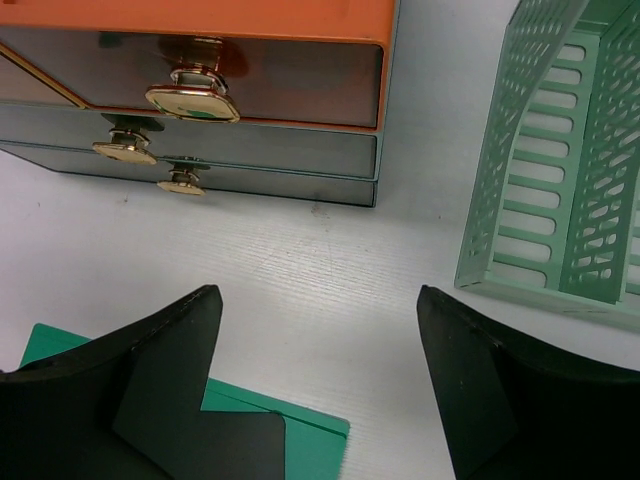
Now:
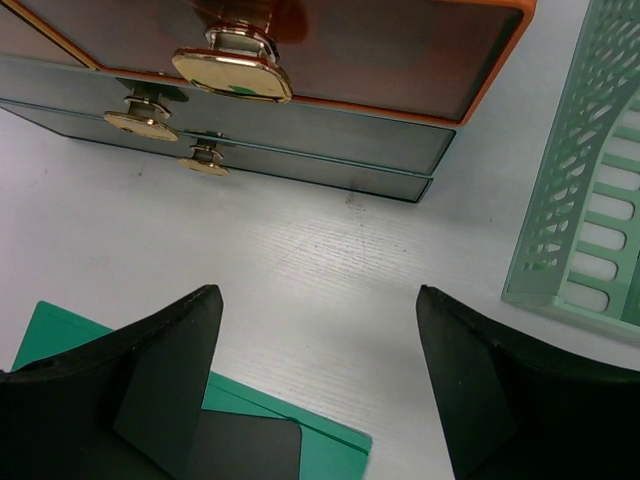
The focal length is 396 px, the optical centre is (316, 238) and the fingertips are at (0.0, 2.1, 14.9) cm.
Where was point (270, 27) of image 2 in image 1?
[219, 66]
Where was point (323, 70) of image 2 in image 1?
[265, 96]
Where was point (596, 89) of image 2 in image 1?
[510, 98]
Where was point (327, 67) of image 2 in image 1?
[267, 93]
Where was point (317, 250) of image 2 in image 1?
[289, 256]
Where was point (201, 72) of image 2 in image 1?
[169, 103]
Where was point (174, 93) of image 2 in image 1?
[152, 124]
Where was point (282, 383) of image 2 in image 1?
[265, 380]
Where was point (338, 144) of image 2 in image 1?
[292, 157]
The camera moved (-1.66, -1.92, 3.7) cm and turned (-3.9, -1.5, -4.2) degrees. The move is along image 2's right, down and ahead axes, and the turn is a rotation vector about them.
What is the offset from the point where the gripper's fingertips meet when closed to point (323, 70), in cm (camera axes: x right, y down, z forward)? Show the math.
Same point in image 1: (265, 96)
Lens distortion: small
Corrected for the turn = (265, 96) rotated by (3.9, 1.5, 4.2) degrees = (286, 62)
Shift in x = 286 - 323 = -37 px
Pixels from centre = 286 - 316 = -30 px
Depth = (focal length * move right - pixels from centre * move ahead) / shift = (396 * (-1.66) - (-30) * 3.7) / (-37) = (-657.36 - (-111)) / (-37) = -546.36 / (-37) = 14.8 cm
Right of the camera = (x - centre x) * depth / focal length = (323 - 316) * 14.8 / 396 = 0.3 cm
Down from the camera = (y - centre y) * depth / focal length = (70 - 238) * 14.8 / 396 = -6.3 cm
From the fingertips = (right, down, depth) - fingertips = (0.3, -6.3, 14.8) - (0.0, 2.1, 14.9) = (0.3, -8.4, -0.1) cm
If I closed now, would that point be between the fingertips? no
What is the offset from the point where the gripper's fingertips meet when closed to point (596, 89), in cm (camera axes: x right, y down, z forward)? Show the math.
Same point in image 1: (510, 98)
Lens distortion: small
Corrected for the turn = (510, 98) rotated by (3.9, 1.5, 4.2) degrees = (539, 80)
Shift in x = 539 - 596 = -57 px
Pixels from centre = 539 - 316 = 223 px
Depth = (focal length * move right - pixels from centre * move ahead) / shift = (396 * (-1.66) - 223 * 3.7) / (-57) = (-657.36 - 825.1) / (-57) = -1482.46 / (-57) = 26.0 cm
Right of the camera ~ 18.7 cm
Down from the camera ~ -10.0 cm
From the fingertips = (right, down, depth) - fingertips = (18.7, -10.0, 26.0) - (0.0, 2.1, 14.9) = (18.7, -12.1, 11.1) cm
If I closed now, would that point be between the fingertips? no
